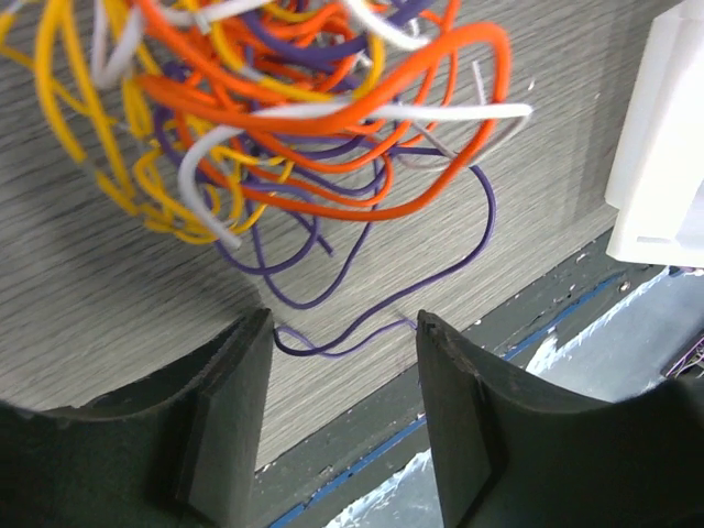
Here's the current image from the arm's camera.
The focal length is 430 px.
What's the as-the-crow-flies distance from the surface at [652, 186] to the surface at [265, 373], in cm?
18.9
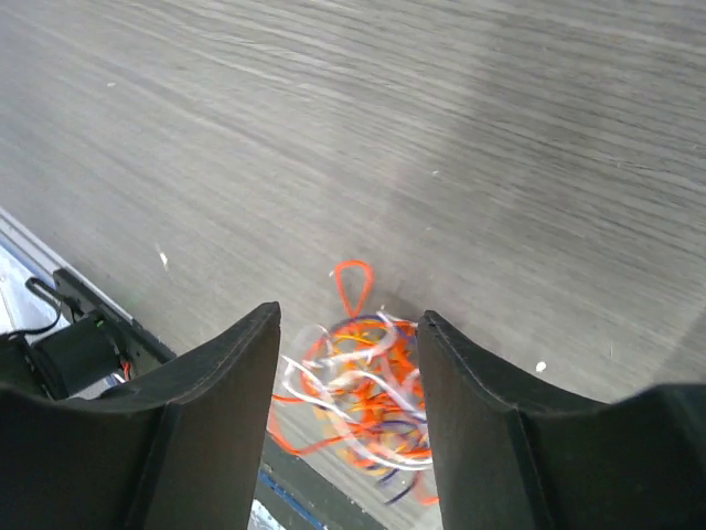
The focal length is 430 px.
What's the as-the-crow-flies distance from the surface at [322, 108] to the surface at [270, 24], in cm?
4.6
